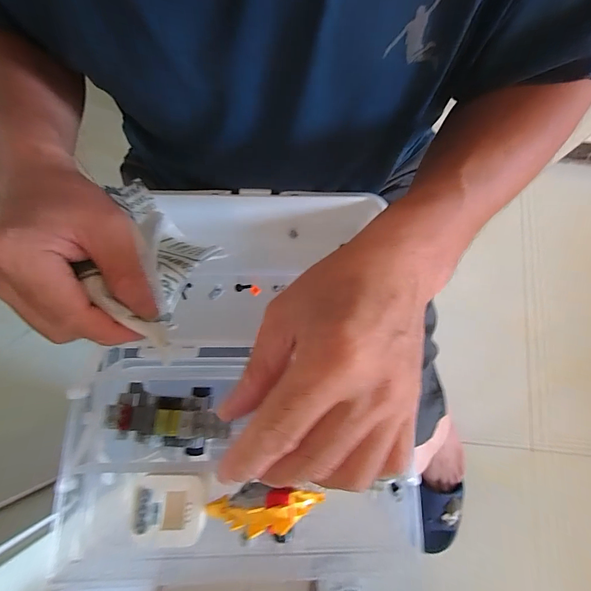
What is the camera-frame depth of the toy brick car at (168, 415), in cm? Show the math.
Edge pixels: (104, 419), (231, 428)
Physical size parallel to the image plane ≈ 8.7 cm
Size in pixels = √((231 − 104)² + (428 − 419)²) = 127 px
Focal length ≈ 330 px
Depth = focal length × physical size ÷ size in pixels = 330 × 8.7 ÷ 127 = 22.6 cm
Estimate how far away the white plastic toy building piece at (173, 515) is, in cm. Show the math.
Edge pixels: (132, 514), (206, 514)
Physical size parallel to the image plane ≈ 4.7 cm
Size in pixels = 206 − 132 = 74 px
Depth = focal length × physical size ÷ size in pixels = 330 × 4.7 ÷ 74 = 21.0 cm
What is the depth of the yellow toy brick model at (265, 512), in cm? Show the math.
Edge pixels: (206, 512), (324, 495)
Physical size parallel to the image plane ≈ 7.5 cm
Size in pixels = √((324 − 206)² + (512 − 495)²) = 119 px
Depth = focal length × physical size ÷ size in pixels = 330 × 7.5 ÷ 119 = 20.8 cm
